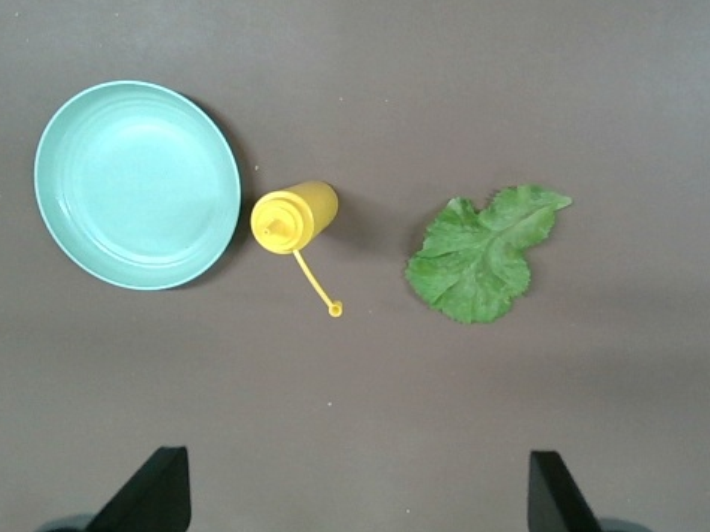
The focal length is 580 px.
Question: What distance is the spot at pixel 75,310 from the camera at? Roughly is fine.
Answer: 0.63m

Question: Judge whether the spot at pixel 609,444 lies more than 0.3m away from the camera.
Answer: yes

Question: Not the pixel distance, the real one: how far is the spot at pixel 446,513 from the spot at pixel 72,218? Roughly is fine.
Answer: 0.50m

